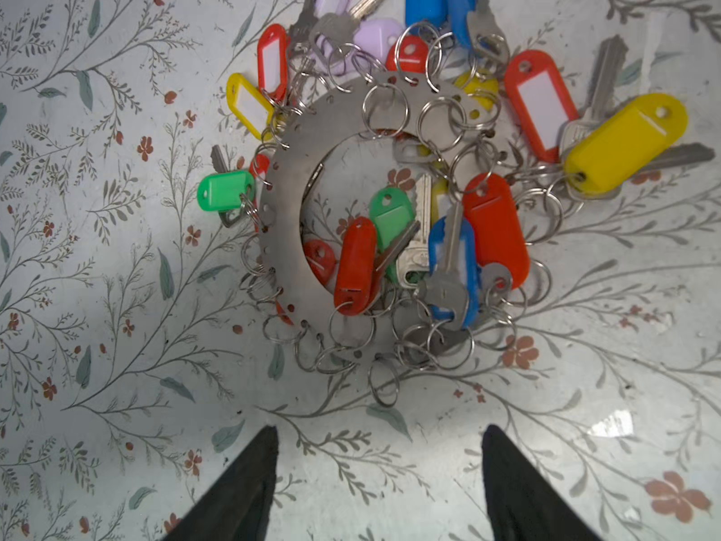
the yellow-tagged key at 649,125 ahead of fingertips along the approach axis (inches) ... 3
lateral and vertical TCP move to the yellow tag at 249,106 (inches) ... 3 to the left / 3 up
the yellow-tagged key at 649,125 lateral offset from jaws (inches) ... 4 to the right
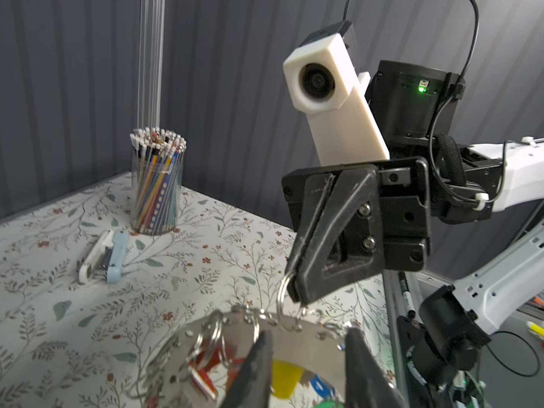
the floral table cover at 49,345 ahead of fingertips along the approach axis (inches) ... 6
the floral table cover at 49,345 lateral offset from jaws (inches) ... 12 to the left
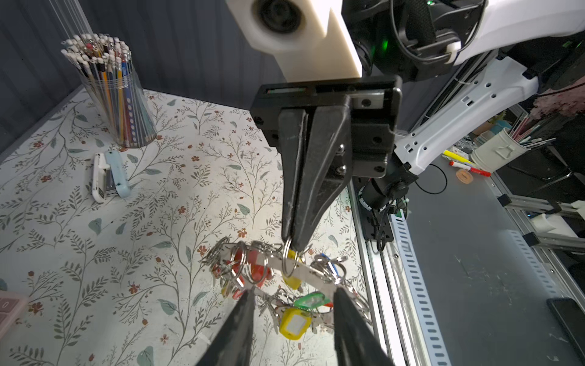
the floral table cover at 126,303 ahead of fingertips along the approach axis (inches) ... 6
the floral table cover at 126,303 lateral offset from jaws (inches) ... 10 to the left
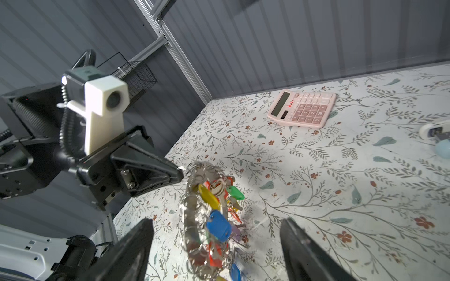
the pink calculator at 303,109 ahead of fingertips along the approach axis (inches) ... 14
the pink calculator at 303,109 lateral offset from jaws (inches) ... 9 to the right
